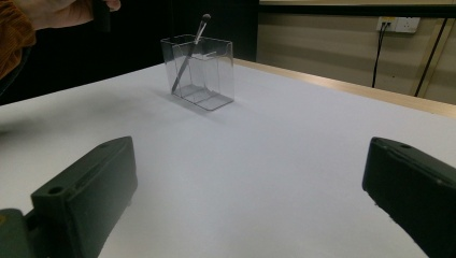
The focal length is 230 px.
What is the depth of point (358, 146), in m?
0.279
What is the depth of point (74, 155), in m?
0.304
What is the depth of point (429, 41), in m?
1.116
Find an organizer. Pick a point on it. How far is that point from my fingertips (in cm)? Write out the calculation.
Where the fingertips would meet: at (245, 146), depth ~ 11.2 cm
Organizer: at (208, 73), depth ~ 35.1 cm
Forward = object depth - fingertip depth = 35.1 - 11.2 = 23.9 cm
Right of the fingertips ~ -3.8 cm
Down from the fingertips ~ -9.2 cm
Distance = sqrt(forward**2 + right**2 + down**2) = sqrt(23.9**2 + (-3.8)**2 + (-9.2)**2) = 25.9 cm
